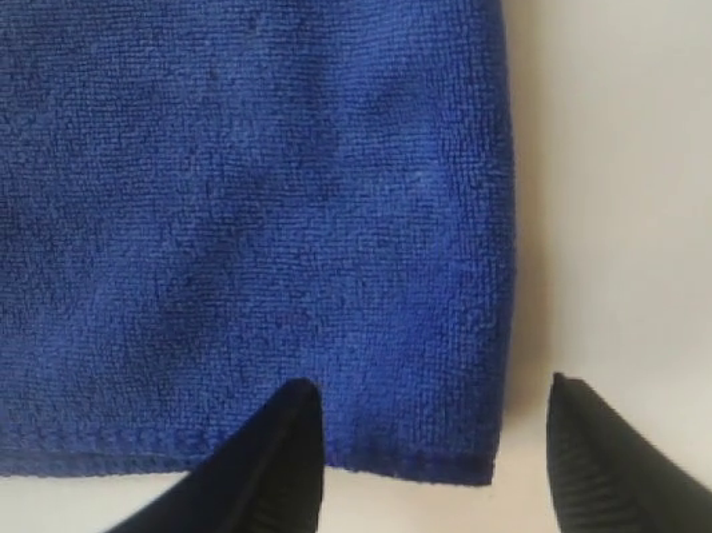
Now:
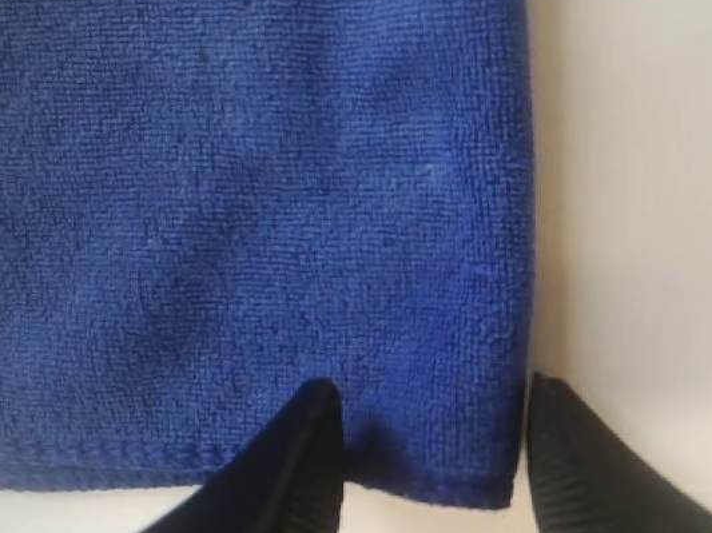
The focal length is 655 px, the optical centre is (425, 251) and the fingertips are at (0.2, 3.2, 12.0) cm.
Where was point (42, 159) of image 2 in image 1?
[65, 169]
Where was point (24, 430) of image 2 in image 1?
[47, 419]
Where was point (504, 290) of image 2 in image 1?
[488, 284]
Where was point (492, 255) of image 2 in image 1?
[476, 253]
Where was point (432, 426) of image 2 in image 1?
[422, 409]
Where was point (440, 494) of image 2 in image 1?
[429, 472]
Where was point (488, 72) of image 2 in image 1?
[470, 89]
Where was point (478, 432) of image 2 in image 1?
[465, 413]
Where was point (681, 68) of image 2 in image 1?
[647, 81]
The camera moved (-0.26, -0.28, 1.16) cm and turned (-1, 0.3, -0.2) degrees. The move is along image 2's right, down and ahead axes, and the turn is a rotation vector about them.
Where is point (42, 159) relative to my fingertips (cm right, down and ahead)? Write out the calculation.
Same point in image 1: (65, 169)
Lens distortion: small
With the camera's turn undone = (65, 169) rotated by (1, -0.3, 0.2) degrees = (60, 156)
Parallax in x = 60 − 42 = 18 px
Pixels from centre = 60 − 425 = -365 px
Depth = (focal length × move right − pixels from centre × move ahead) ÷ parallax = (655 × (-0.26) − (-365) × 1.16) ÷ 18 = (-170.3 − (-423.4)) ÷ 18 = 253.1 ÷ 18 = 14.1 cm
Right of the camera ≈ -8.1 cm
Down from the camera ≈ -1.9 cm
Offset = (right, down, depth) − fingertips = (-8.1, -1.9, 14.1) − (0.2, 3.2, 12.0) = (-8.3, -5.1, 2.1) cm
Is that point where the fingertips would close? no
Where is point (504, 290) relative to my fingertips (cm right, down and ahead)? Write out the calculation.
Same point in image 1: (488, 284)
Lens distortion: small
With the camera's turn undone = (488, 284) rotated by (1, -0.3, 0.2) degrees = (484, 273)
Parallax in x = 484 − 504 = -20 px
Pixels from centre = 484 − 425 = 59 px
Depth = (focal length × move right − pixels from centre × move ahead) ÷ parallax = (655 × (-0.26) − 59 × 1.16) ÷ (-20) = (-170.3 − 68.44) ÷ (-20) = -238.74 ÷ (-20) = 11.9 cm
Right of the camera = (x − centre x) × depth ÷ focal length = (504 − 425) × 11.9 ÷ 655 = 1.4 cm
Down from the camera = (y − centre y) × depth ÷ focal length = (290 − 251) × 11.9 ÷ 655 = 0.7 cm
Offset = (right, down, depth) − fingertips = (1.4, 0.7, 11.9) − (0.2, 3.2, 12.0) = (1.2, -2.5, -0.1) cm
Is that point where the fingertips would close? no
